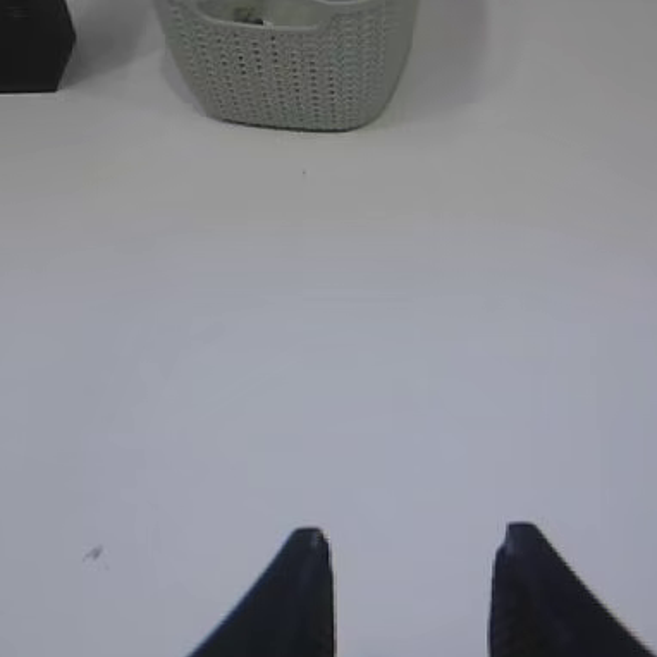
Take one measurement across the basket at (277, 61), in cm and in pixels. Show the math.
Actual span ≈ 13.7 cm
Edges: (176, 61), (403, 61)
Span in pixels = 403 - 176 = 227 px
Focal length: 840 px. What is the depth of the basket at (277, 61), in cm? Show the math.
Distance = focal length * actual span / span in pixels = 840 * 13.7 / 227 = 50.7 cm
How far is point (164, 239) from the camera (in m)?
0.475
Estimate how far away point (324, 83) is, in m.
0.501
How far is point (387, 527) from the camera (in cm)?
36.5
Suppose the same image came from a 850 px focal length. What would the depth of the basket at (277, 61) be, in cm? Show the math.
Distance = focal length * actual span / span in pixels = 850 * 13.7 / 227 = 51.3 cm
